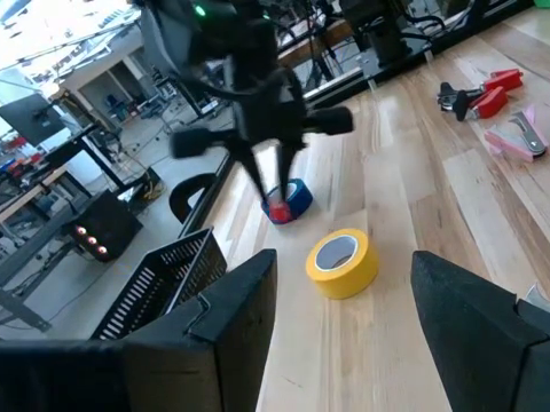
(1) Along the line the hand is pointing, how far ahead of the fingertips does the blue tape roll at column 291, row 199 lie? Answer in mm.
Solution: 327
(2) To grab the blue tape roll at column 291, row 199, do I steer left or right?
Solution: left
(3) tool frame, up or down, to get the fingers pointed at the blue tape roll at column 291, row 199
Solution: down
